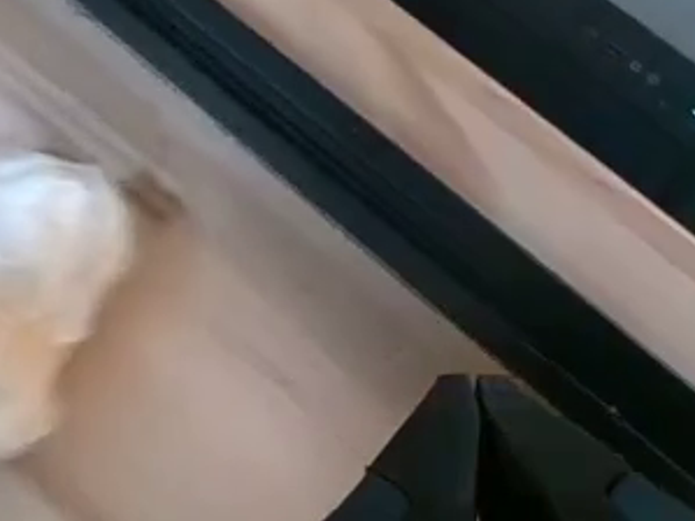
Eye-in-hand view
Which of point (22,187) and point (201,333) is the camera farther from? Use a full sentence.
Of the two, point (22,187) and point (201,333), the farther is point (201,333).
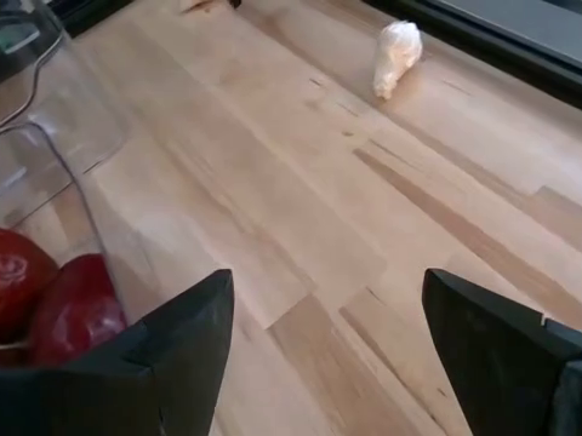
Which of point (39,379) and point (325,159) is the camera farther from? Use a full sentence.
Of the two, point (39,379) and point (325,159), the farther is point (325,159).
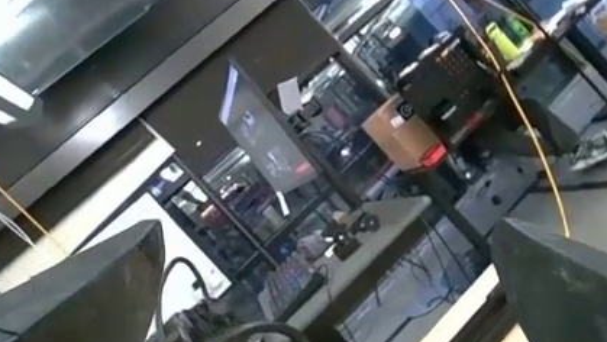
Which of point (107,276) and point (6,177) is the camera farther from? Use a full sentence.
Of the two, point (107,276) and point (6,177), the farther is point (6,177).
